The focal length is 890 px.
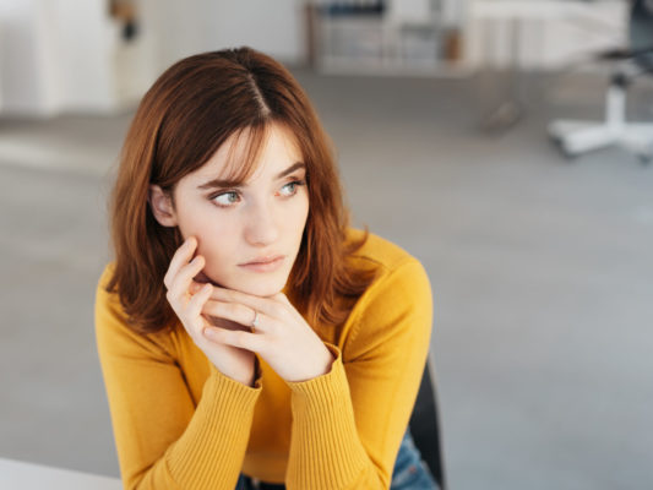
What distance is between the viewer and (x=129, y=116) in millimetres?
6241

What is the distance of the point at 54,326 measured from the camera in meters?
3.12

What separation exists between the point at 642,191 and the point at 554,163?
0.63 meters

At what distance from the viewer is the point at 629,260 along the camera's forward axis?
3.51 metres

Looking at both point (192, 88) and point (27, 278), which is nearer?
point (192, 88)

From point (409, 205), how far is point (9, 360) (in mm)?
2065

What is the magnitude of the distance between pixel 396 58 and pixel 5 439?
6.00 meters

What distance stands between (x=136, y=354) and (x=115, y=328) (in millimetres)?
48

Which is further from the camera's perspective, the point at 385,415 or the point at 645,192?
the point at 645,192

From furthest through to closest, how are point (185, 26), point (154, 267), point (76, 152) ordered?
point (185, 26) > point (76, 152) > point (154, 267)

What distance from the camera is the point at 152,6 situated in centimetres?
708

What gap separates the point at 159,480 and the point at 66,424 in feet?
4.96

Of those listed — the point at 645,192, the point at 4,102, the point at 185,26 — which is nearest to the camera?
the point at 645,192

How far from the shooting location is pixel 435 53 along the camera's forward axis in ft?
25.2

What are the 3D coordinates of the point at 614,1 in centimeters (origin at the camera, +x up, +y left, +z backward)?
(164, -195, -602)

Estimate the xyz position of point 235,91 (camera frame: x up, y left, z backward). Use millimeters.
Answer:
(179, 106, -1038)

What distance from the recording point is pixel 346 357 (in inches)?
48.9

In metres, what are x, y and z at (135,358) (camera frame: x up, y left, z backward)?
(-0.15, 0.26, -1.22)

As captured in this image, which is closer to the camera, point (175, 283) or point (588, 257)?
point (175, 283)

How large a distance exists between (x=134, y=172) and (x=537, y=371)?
1.87 metres

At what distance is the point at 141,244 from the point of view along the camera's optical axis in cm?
119

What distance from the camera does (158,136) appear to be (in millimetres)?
1060

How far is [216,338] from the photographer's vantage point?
3.42 feet
